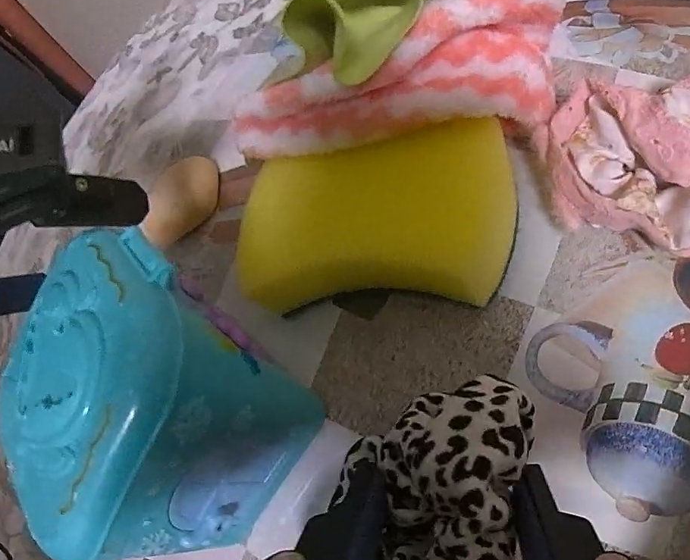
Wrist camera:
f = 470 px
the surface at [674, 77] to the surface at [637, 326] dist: 12.1 cm
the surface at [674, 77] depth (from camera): 15.2 cm
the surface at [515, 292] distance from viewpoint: 14.7 cm
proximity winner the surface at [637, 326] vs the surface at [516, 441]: the surface at [516, 441]
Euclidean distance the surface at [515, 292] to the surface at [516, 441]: 6.3 cm
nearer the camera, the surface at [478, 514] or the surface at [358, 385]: the surface at [478, 514]
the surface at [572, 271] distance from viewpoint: 14.1 cm
